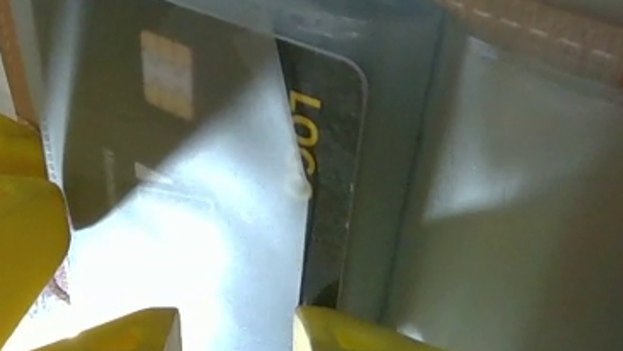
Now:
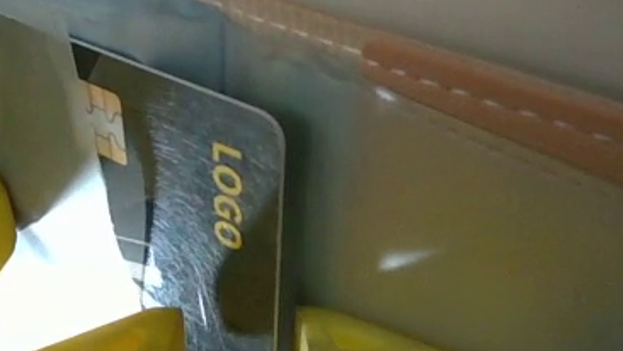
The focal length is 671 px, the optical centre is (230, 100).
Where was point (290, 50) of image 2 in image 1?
[522, 51]
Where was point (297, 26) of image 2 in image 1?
[535, 25]
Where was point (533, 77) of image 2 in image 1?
out of view
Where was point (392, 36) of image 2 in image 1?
out of view
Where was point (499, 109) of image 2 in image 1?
out of view
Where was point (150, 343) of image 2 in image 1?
on the gripper
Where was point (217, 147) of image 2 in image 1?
moved
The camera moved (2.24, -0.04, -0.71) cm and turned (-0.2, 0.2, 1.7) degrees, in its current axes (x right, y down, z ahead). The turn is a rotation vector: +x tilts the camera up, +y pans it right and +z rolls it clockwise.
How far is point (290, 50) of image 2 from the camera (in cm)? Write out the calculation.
Same point in image 1: (522, 51)
Lens distortion: small
Corrected for the turn = (522, 51) rotated by (0.2, -0.2, -1.7) degrees = (518, 40)
Parallax in x = 518 − 290 = 228 px
Pixels from centre = 518 − 230 = 288 px
Depth = (focal length × move right − pixels from centre × move ahead) ÷ parallax = (671 × 2.24 − 288 × (-0.71)) ÷ 228 = (1503.04 − (-204.48)) ÷ 228 = 1707.52 ÷ 228 = 7.5 cm
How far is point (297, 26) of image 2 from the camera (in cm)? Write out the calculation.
Same point in image 1: (535, 25)
Lens distortion: small
Corrected for the turn = (535, 25) rotated by (0.2, -0.2, -1.7) degrees = (530, 14)
Parallax in x = 530 − 297 = 233 px
Pixels from centre = 530 − 230 = 300 px
Depth = (focal length × move right − pixels from centre × move ahead) ÷ parallax = (671 × 2.24 − 300 × (-0.71)) ÷ 233 = (1503.04 − (-213)) ÷ 233 = 1716.04 ÷ 233 = 7.4 cm
